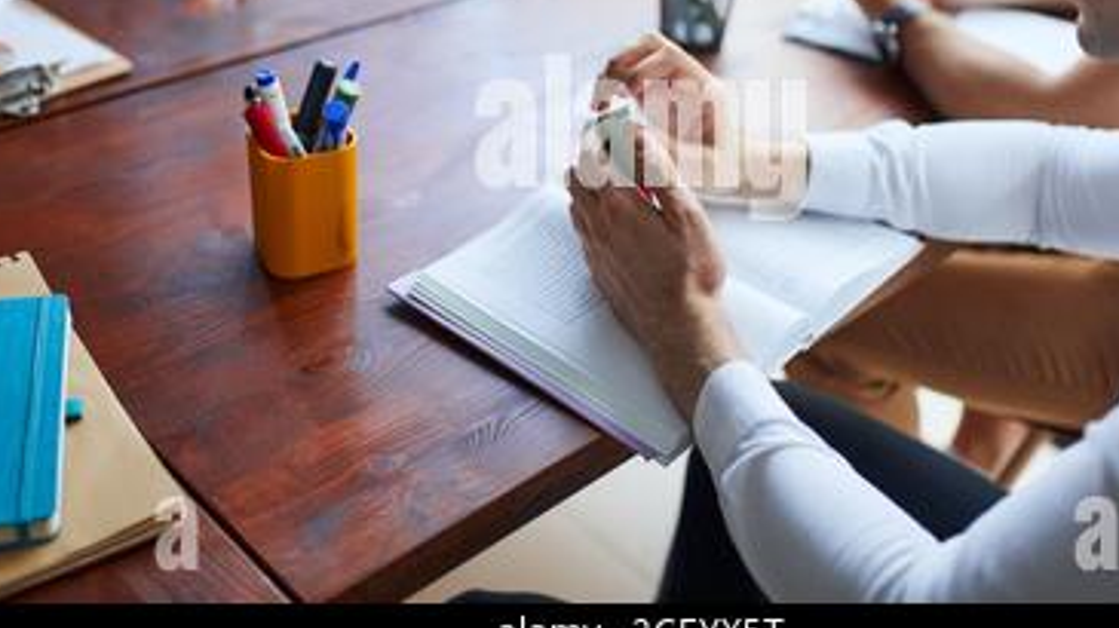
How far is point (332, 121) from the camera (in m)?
1.014
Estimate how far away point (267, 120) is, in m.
0.997
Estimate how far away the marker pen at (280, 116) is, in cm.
100.2
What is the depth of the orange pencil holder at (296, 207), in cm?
101.4
